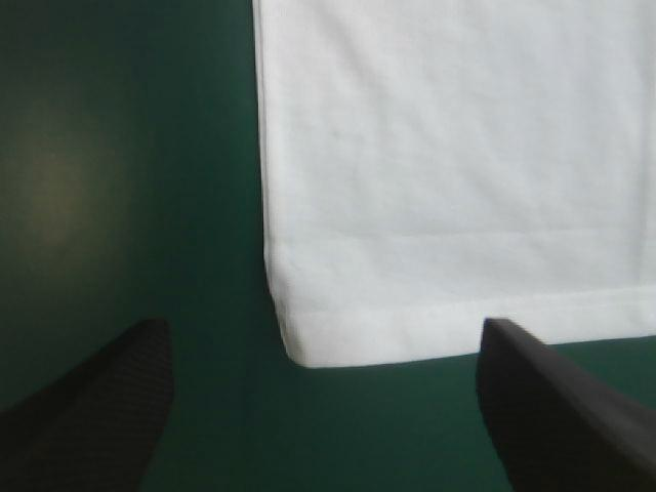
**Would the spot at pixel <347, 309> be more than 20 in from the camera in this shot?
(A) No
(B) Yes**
A

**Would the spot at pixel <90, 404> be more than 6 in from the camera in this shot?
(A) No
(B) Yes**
A

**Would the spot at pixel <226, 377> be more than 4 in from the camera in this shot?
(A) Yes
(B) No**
A

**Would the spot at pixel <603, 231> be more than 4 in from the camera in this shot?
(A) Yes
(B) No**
A

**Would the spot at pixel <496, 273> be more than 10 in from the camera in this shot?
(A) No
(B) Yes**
A

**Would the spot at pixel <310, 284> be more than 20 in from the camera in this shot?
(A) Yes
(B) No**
B

